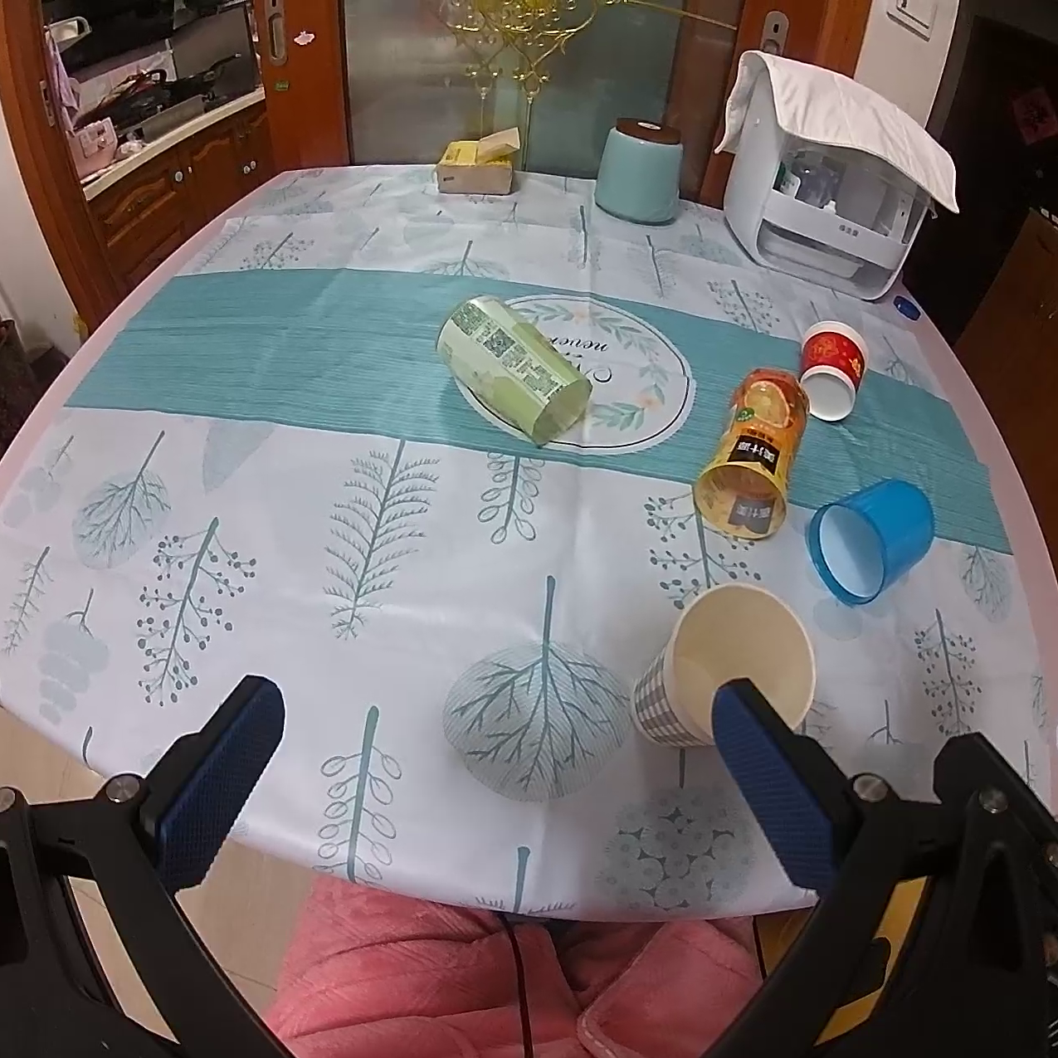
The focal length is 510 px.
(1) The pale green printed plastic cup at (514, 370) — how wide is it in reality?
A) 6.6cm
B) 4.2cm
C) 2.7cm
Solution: A
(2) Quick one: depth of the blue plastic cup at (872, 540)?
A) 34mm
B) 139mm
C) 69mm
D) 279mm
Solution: D
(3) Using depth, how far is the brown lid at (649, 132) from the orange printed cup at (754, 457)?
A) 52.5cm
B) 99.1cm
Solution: A
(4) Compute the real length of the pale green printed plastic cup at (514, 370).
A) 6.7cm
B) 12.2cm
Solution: B
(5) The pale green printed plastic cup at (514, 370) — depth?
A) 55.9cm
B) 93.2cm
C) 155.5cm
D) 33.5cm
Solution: D
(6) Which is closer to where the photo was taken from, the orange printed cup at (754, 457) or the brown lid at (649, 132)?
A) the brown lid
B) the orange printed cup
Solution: B
